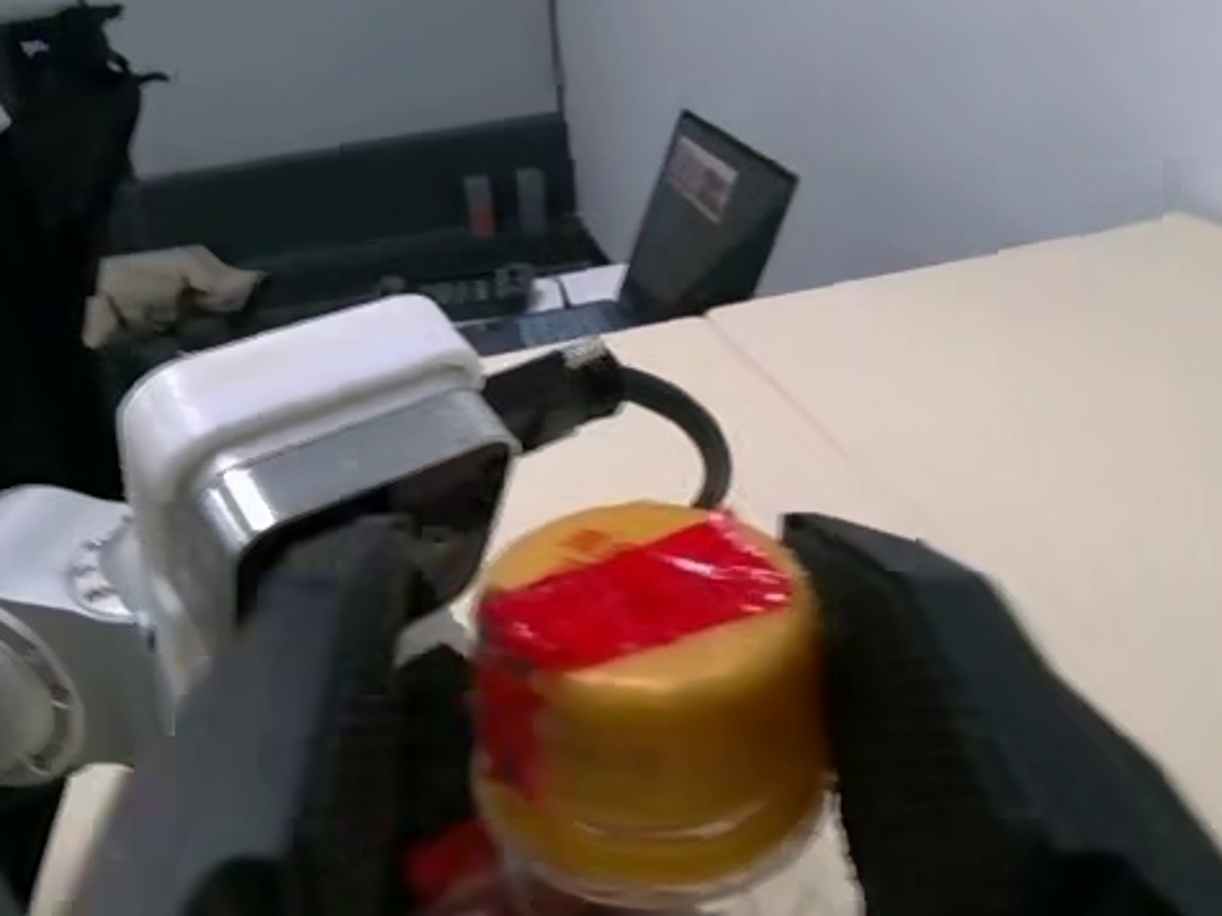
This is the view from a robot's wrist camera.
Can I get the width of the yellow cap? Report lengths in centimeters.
Somewhere near 3.1 cm.
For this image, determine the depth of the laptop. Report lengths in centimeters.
It's about 92.5 cm away.
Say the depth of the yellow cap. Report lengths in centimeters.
I'd say 8.3 cm.
